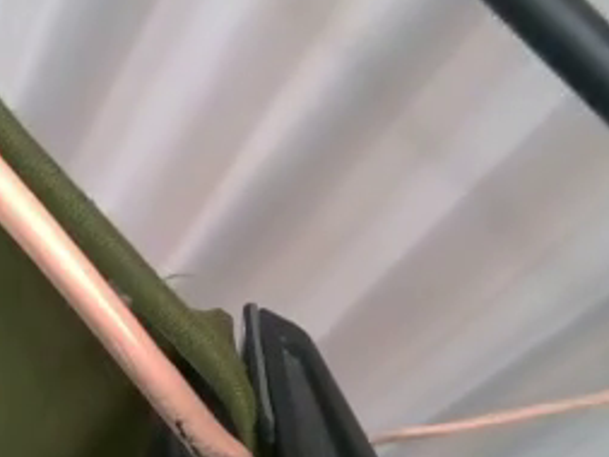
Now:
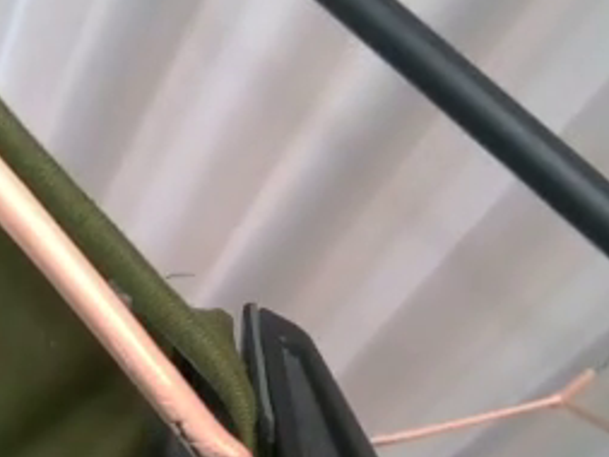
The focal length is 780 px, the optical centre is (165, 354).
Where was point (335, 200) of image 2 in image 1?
[351, 124]
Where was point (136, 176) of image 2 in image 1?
[134, 90]
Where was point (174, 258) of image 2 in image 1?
[174, 180]
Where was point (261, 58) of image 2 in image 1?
out of view
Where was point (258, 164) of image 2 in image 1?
[269, 81]
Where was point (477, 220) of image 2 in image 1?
[511, 147]
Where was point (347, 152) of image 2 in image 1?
[367, 71]
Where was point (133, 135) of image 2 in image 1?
[133, 44]
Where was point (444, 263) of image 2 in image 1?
[465, 196]
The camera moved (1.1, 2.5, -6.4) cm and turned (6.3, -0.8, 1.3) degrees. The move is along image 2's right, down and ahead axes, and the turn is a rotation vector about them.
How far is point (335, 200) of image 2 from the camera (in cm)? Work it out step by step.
In image 1: (351, 124)
Lens distortion: small
With the camera's turn undone = (351, 124) rotated by (-6.3, 0.8, -1.3) degrees = (353, 210)
Disparity in x = 353 - 335 = 18 px
Pixels from centre = 353 - 165 = 188 px
Depth = (focal length * move right - pixels from centre * move ahead) / disparity = (780 * 1.1 - 188 * (-6.4)) / 18 = (858 - (-1203.2)) / 18 = 2061.2 / 18 = 114.5 cm
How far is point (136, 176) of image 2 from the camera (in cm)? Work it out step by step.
In image 1: (134, 90)
Lens distortion: small
With the camera's turn undone = (134, 90) rotated by (-6.3, 0.8, -1.3) degrees = (141, 183)
Disparity in y = 183 - 176 = 7 px, too small to triangulate
Depth by eye: about 135.2 cm
